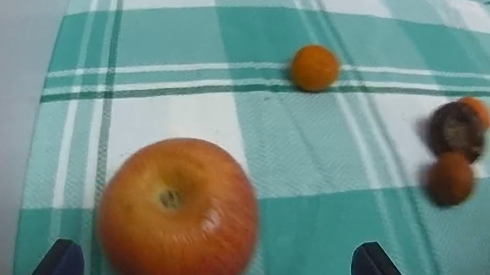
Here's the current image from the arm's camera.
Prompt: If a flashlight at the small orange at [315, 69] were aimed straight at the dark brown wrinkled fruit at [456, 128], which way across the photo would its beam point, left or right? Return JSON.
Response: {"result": "right"}

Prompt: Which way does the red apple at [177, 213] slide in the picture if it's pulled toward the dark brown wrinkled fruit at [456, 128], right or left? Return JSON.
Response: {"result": "right"}

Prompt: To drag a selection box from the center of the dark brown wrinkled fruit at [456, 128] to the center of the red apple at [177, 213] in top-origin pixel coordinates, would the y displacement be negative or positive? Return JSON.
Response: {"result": "positive"}

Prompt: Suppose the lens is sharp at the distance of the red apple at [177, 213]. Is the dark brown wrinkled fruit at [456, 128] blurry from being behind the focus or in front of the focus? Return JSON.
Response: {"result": "behind the focus"}

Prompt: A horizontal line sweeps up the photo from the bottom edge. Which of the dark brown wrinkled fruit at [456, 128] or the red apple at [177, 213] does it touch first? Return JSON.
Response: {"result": "the red apple"}

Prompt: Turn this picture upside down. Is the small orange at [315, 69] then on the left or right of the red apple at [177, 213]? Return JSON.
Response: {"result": "left"}

